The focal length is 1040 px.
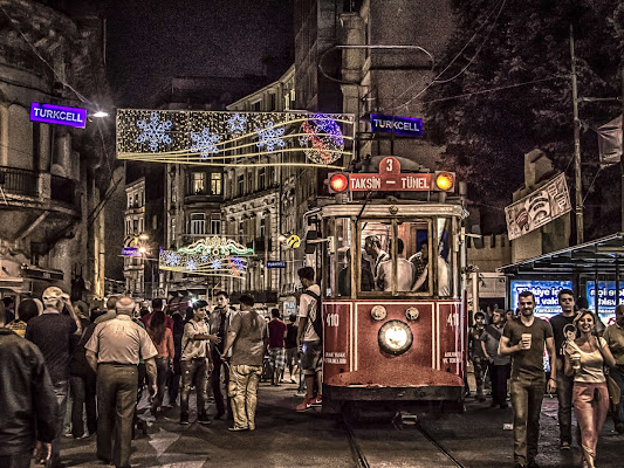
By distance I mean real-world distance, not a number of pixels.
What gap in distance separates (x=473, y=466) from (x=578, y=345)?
180 cm

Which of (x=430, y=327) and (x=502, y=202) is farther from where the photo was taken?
(x=502, y=202)

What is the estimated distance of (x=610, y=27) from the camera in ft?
94.0

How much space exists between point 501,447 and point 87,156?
32574mm

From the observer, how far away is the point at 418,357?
1419 cm

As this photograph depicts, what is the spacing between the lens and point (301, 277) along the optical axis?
15.7 metres

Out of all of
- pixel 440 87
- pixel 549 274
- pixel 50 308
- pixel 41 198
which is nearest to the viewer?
pixel 50 308

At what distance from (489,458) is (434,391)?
1886 millimetres

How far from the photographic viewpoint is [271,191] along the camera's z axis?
72317 millimetres

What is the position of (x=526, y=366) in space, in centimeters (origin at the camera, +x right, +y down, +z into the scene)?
(240, 149, 1161)

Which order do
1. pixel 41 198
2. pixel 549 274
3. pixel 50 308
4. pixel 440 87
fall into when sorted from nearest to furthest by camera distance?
pixel 50 308, pixel 549 274, pixel 41 198, pixel 440 87

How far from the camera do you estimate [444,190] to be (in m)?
14.6

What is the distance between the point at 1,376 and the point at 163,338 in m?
10.2

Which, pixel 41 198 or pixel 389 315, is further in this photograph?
pixel 41 198

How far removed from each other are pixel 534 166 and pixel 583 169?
1.43 m

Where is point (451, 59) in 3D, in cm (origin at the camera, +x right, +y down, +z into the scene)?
(503, -631, 3743)

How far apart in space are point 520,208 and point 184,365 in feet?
42.1

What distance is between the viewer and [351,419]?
15.6 metres

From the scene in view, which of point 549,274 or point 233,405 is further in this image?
point 549,274

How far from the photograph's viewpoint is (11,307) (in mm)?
18009

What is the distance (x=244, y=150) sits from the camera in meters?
72.4

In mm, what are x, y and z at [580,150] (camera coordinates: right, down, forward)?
(7109, -2219, 27504)

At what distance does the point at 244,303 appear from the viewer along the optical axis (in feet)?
49.6
